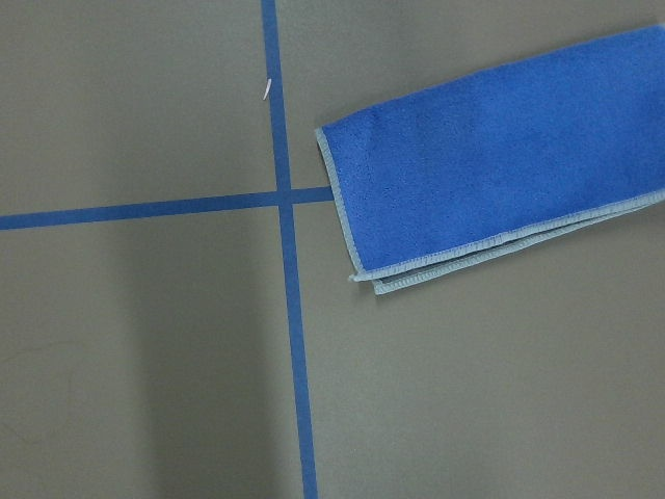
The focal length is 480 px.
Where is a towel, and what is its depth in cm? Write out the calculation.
Position in the image: (500, 156)
Endpoints: (481, 70), (537, 242)
Apparent size = sqrt((537 - 481)^2 + (242 - 70)^2) = 181 px
Actual size ≈ 12.1 cm
Distance = focal length * actual size / apparent size = 480 * 12.1 / 181 = 32.1 cm
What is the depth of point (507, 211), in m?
0.327
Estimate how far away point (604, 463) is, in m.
0.339
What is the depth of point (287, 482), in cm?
34.5
